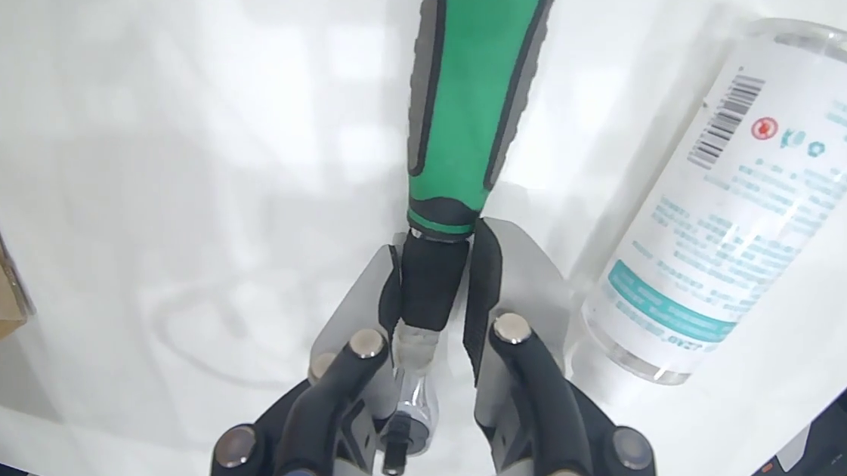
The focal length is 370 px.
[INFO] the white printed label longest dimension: 3.3 inches.
